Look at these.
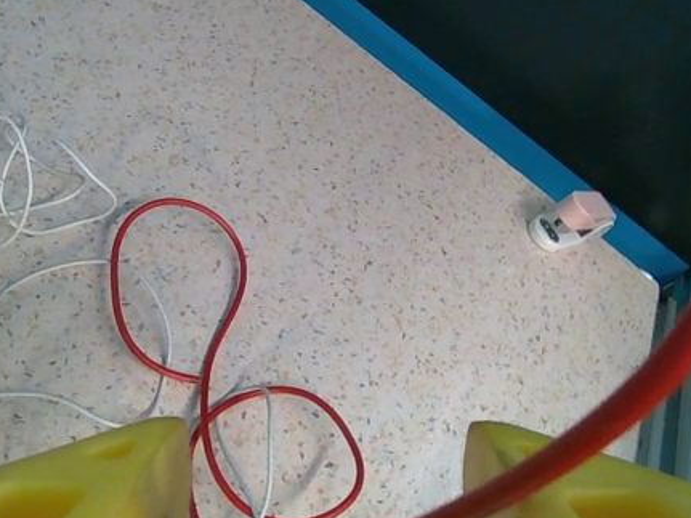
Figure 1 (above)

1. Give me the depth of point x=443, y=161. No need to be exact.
~44 cm
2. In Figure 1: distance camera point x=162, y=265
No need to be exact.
~29 cm
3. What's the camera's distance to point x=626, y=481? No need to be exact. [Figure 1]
~7 cm
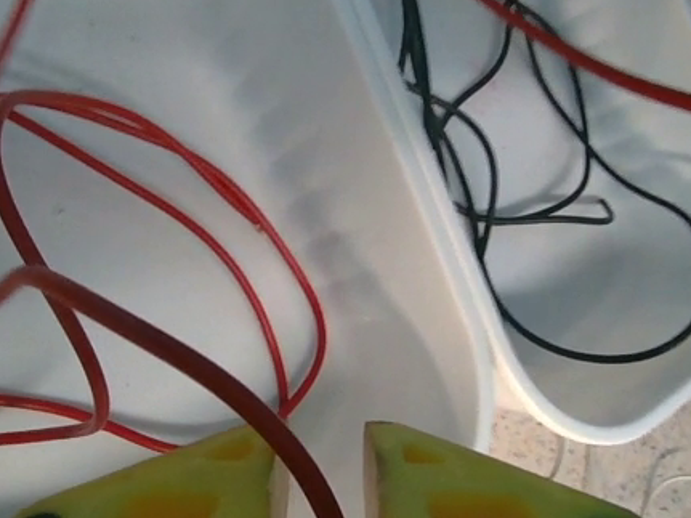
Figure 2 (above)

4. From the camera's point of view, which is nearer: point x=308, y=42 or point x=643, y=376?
point x=308, y=42
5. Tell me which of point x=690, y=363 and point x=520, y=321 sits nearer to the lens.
point x=690, y=363
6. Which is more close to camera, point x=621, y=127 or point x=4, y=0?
point x=4, y=0
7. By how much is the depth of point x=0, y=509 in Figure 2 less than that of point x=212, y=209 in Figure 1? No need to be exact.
16 cm
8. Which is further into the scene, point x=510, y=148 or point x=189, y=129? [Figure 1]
point x=510, y=148
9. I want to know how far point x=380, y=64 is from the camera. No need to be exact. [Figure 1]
~47 cm
